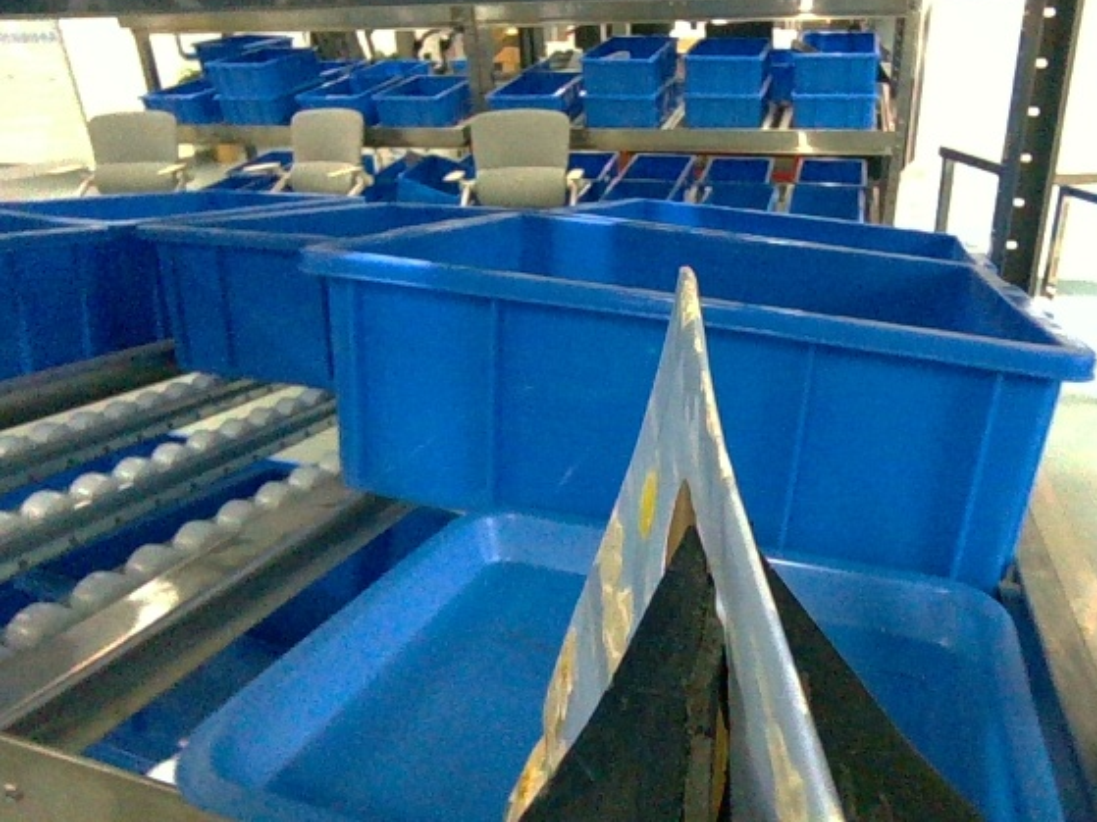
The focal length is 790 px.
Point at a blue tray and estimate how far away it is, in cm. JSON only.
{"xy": [848, 352], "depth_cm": 44.4}
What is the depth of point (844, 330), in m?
0.435
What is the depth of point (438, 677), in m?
0.397
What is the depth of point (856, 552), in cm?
47.9
